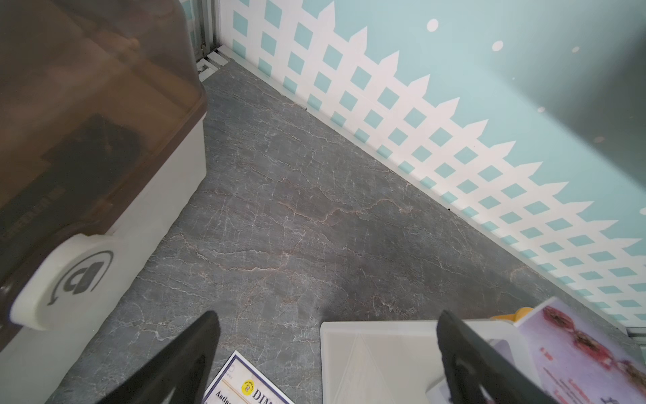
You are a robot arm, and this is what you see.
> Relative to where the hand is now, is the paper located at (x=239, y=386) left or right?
left
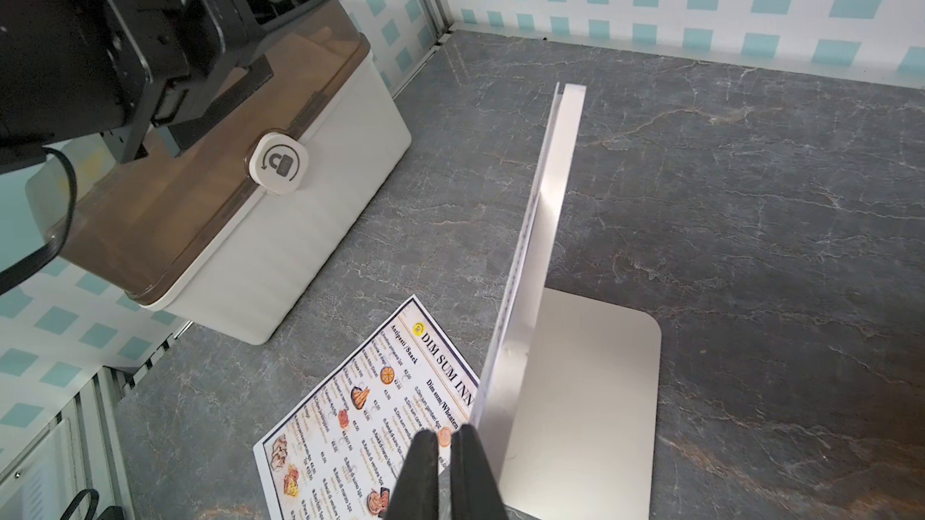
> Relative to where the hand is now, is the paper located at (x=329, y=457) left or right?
left
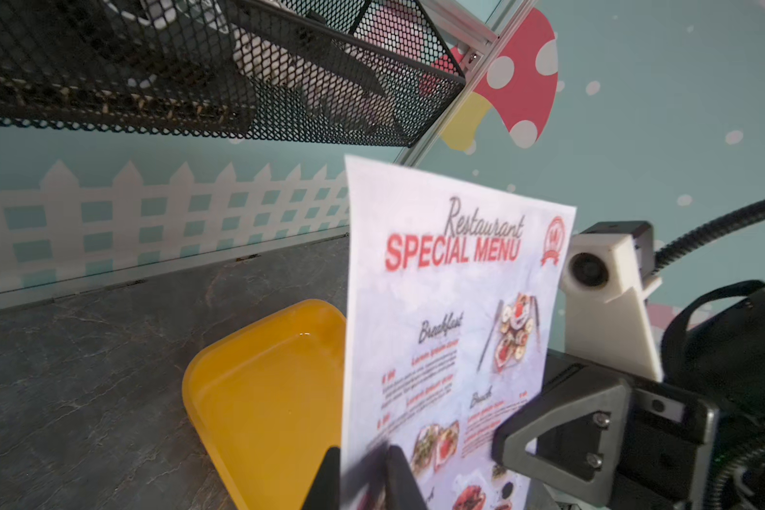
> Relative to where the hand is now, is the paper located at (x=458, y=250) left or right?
right
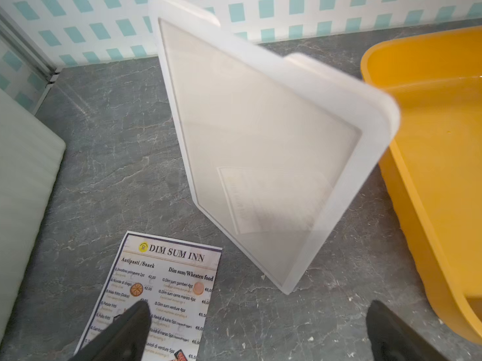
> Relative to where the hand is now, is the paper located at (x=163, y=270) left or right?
left
